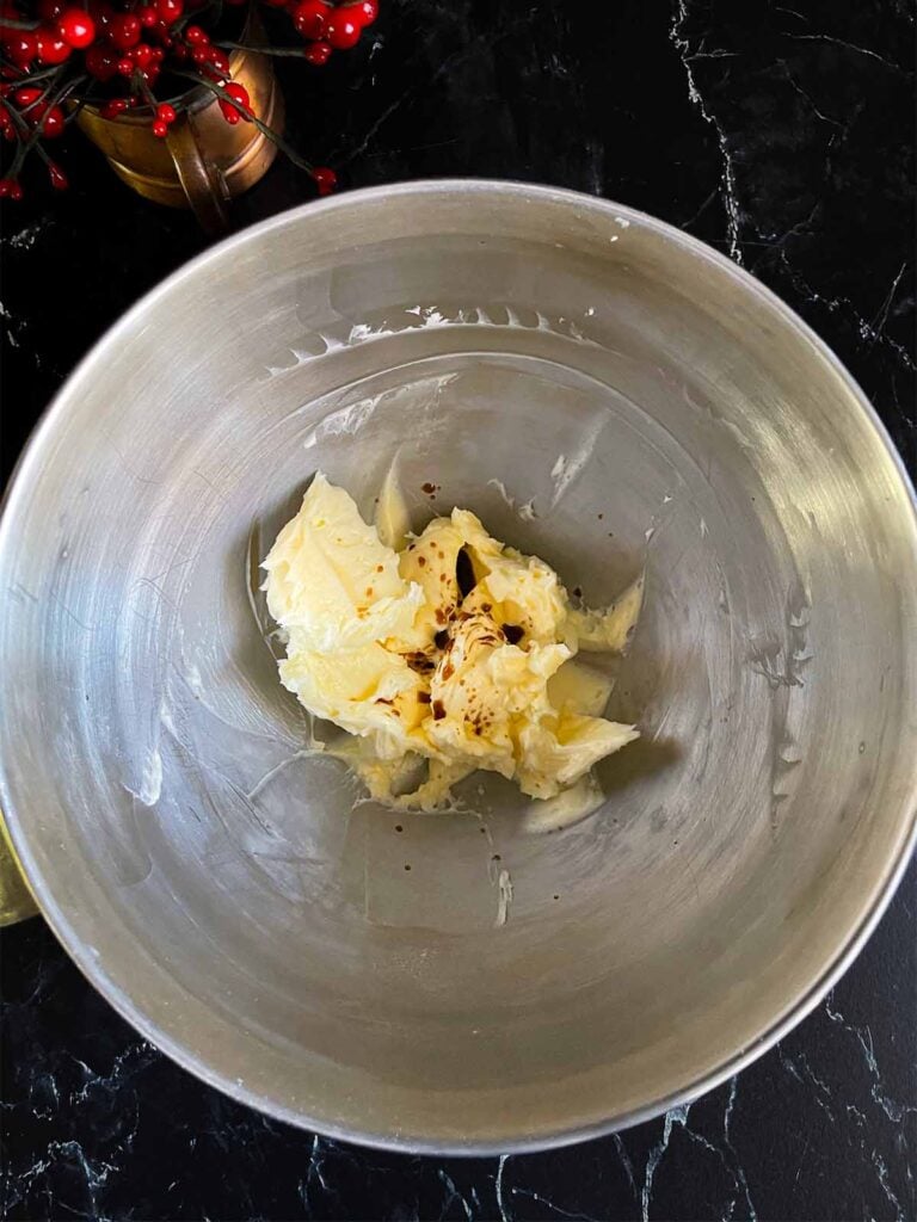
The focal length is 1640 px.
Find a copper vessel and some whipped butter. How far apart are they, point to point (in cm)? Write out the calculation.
Copper vessel: pixel (197, 144), depth ≈ 43.8 cm
Whipped butter: pixel (441, 653), depth ≈ 47.1 cm
Gap in the image plane ≈ 15.1 cm
Depth gap = 47.1 − 43.8 = 3.3 cm
Straight-line distance = √(gap in the image plane² + depth gap²) = √(15.1² + 3.3²) = 15.5 cm
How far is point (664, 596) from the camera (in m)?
0.477
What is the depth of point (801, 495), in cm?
44.8
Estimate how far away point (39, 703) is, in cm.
43.7
